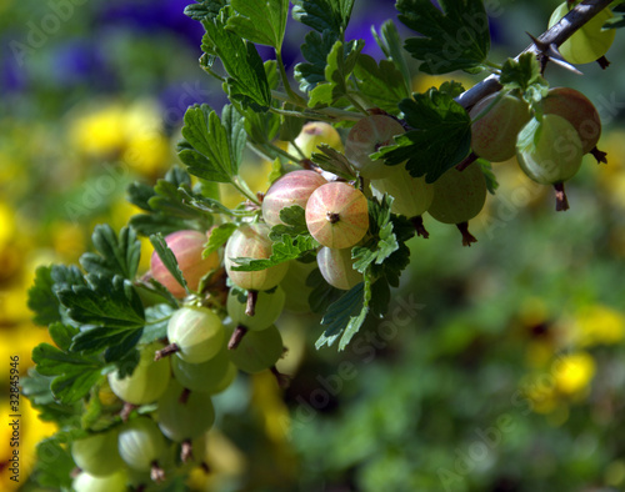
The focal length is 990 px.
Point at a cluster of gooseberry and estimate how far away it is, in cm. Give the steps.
Pixel: (283, 286)
Opposite edges: (73, 447), (560, 88)
Span in the image = sqrt((560 - 73)^2 + (447 - 88)^2) = 605 px
Physical span ≈ 15.9 cm
Distance from the camera = focal length * physical span / span in the image = 990 * 15.9 / 605 = 26.0 cm
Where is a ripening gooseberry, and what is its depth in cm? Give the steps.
Pixel: (550, 152)
Opposite edges: (543, 115), (563, 209)
Span in the image = sqrt((563 - 543)^2 + (209 - 115)^2) = 96 px
Physical span ≈ 2.2 cm
Distance from the camera = focal length * physical span / span in the image = 990 * 2.2 / 96 = 22.7 cm
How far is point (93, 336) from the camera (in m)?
0.265
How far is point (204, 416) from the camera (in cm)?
28.9
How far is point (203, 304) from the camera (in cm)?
27.3
